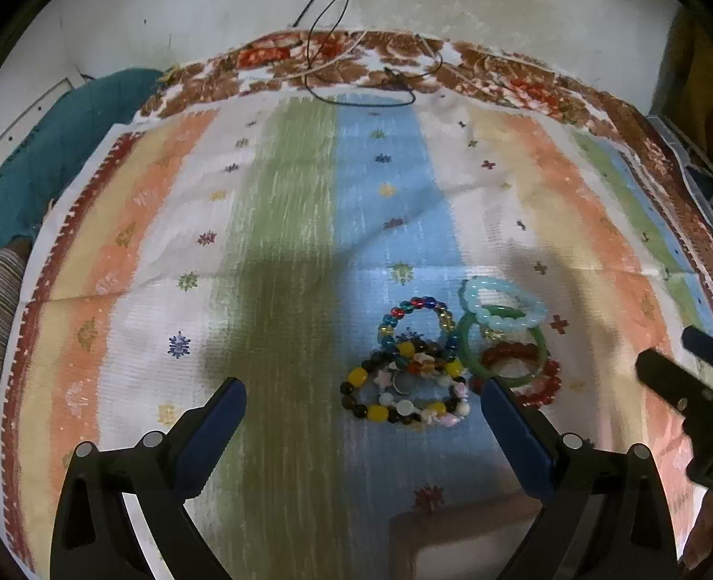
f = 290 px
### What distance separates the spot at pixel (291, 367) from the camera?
198 millimeters.

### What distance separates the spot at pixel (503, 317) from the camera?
215 millimeters.

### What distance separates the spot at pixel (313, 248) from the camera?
254 millimeters.

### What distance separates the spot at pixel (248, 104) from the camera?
419 millimeters.

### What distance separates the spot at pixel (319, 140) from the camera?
345 millimeters.

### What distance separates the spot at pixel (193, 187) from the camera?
301 millimeters.

